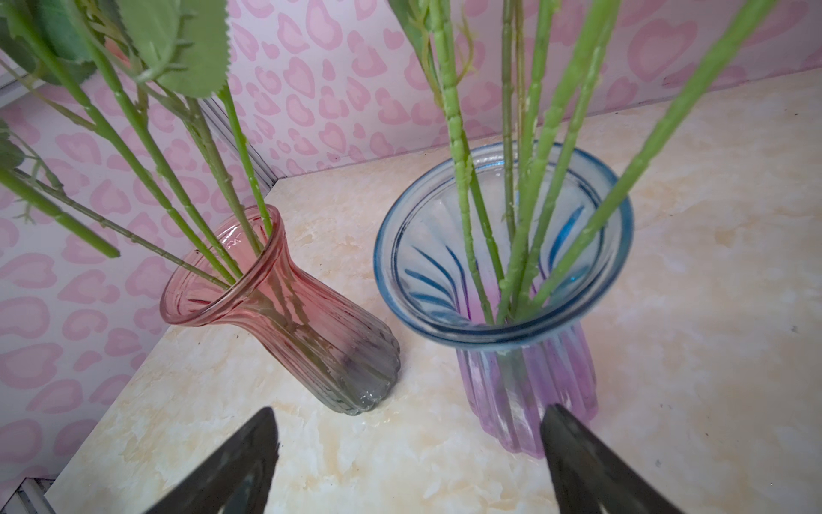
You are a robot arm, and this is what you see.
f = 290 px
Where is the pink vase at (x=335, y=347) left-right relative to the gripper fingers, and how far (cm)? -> left by 6.4
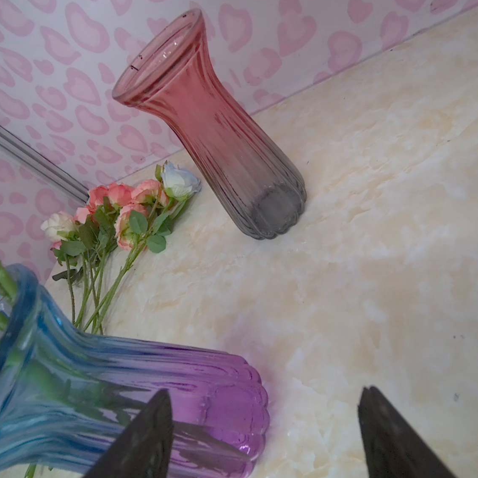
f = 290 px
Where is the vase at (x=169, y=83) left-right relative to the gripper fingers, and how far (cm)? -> left by 7.0
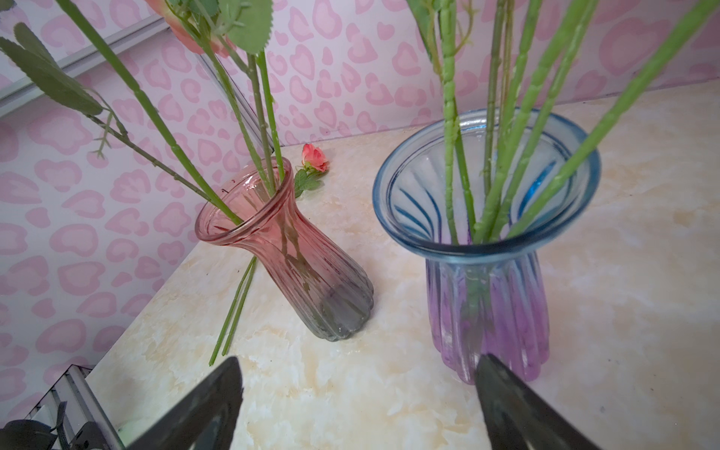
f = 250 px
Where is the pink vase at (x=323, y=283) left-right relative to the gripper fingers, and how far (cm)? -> left by 3.5
